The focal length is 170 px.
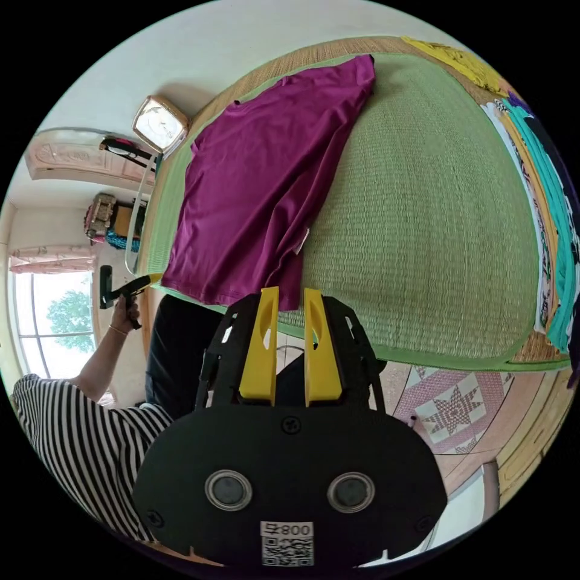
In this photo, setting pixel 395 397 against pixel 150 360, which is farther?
pixel 395 397

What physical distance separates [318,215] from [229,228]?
181 millimetres

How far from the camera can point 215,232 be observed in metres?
0.328

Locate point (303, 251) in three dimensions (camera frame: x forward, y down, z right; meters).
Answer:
(0.226, -0.060, 0.014)

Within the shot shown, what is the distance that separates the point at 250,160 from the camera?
0.283m

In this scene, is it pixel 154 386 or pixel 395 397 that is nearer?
pixel 154 386

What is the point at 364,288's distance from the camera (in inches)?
7.20

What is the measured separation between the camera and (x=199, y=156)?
401 millimetres

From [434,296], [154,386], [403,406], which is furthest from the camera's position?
[403,406]

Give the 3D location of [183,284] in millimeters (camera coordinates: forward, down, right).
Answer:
(380, -27, -279)

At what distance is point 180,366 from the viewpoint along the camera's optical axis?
40.0 centimetres

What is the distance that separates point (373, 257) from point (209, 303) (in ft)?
0.961

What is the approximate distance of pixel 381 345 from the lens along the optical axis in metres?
0.169

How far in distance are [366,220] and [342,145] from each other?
0.135 m

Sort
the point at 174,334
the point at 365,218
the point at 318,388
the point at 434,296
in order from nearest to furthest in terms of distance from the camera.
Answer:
the point at 318,388
the point at 434,296
the point at 365,218
the point at 174,334

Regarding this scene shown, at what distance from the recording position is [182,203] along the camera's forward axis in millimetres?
415

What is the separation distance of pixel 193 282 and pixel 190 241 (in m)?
0.118

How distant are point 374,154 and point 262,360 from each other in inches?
10.72

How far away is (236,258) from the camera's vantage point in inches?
11.18

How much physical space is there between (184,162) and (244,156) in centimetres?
48.1

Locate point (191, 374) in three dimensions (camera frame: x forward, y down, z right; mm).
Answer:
(410, 230, -296)

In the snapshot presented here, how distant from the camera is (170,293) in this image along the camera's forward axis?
1.429 feet

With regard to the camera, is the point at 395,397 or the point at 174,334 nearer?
the point at 174,334
